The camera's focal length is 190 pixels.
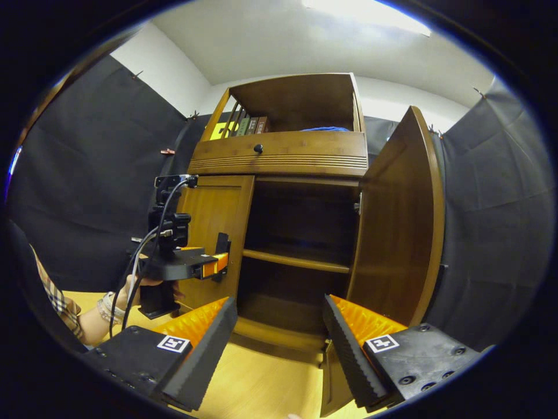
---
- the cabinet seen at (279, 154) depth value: 487 mm
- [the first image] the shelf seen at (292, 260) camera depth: 407 mm
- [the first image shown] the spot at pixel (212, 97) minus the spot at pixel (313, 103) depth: 1078 mm
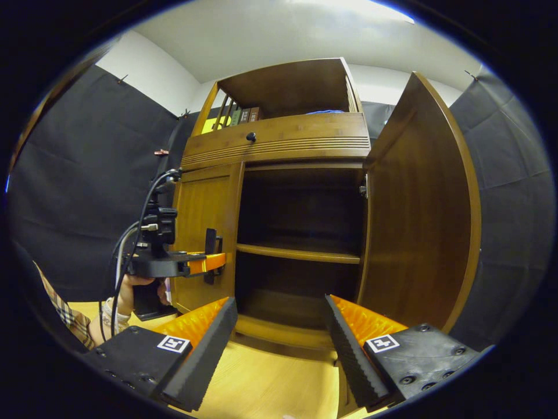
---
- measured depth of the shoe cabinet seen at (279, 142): 436 mm
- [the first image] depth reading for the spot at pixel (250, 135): 548 mm
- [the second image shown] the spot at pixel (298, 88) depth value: 691 mm
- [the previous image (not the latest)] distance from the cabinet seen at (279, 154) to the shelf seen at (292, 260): 313 mm
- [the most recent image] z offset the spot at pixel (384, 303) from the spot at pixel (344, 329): 98 mm
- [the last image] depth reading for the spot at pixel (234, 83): 687 mm
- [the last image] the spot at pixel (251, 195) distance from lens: 817 mm
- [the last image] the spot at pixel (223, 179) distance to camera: 460 mm
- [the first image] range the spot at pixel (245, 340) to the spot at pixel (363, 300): 470 mm
